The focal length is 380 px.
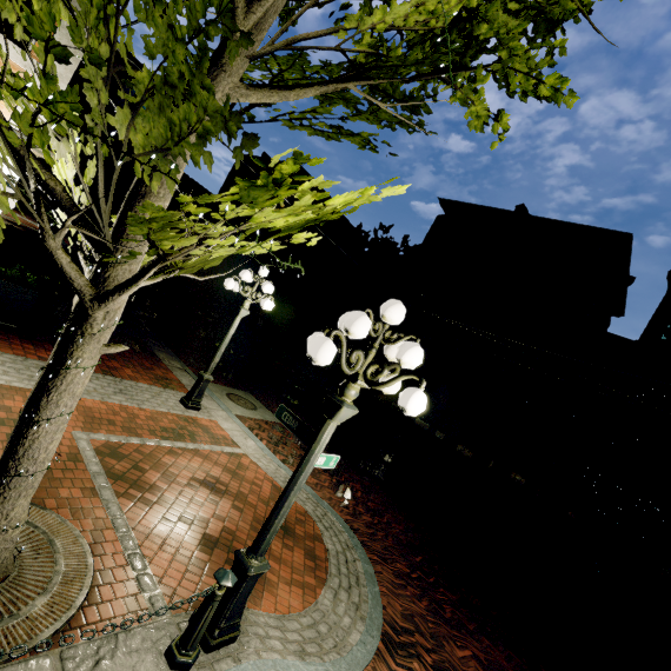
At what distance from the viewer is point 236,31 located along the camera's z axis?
178 centimetres

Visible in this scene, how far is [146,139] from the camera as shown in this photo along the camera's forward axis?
2314 millimetres

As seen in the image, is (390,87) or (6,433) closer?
(390,87)

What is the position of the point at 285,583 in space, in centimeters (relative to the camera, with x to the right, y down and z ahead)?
(-68, 336, 495)

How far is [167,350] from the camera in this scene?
40.3 feet

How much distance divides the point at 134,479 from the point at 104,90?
4747 mm

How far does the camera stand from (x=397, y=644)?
4993 millimetres

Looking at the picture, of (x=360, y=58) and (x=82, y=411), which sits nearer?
(x=360, y=58)

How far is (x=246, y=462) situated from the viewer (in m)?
7.58

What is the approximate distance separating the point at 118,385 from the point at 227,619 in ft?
19.1

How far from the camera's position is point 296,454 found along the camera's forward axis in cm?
981

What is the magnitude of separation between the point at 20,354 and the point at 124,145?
21.5ft

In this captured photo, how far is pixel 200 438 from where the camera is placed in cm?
753

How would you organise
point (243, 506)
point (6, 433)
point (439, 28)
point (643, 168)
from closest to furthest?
point (439, 28)
point (6, 433)
point (243, 506)
point (643, 168)

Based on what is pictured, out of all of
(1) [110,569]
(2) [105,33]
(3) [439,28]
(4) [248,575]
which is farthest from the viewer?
(1) [110,569]

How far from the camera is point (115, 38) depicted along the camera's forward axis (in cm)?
217

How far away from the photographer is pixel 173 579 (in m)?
3.96

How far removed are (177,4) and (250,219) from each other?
1.11 m

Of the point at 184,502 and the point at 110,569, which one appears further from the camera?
the point at 184,502

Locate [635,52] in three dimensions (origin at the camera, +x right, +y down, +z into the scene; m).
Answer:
(58.38, -54.97, 75.54)

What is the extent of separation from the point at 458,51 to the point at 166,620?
18.7 feet

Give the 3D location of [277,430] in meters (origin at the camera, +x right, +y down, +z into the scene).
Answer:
(-1.71, 2.80, 10.92)

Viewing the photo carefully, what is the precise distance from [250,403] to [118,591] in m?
8.51
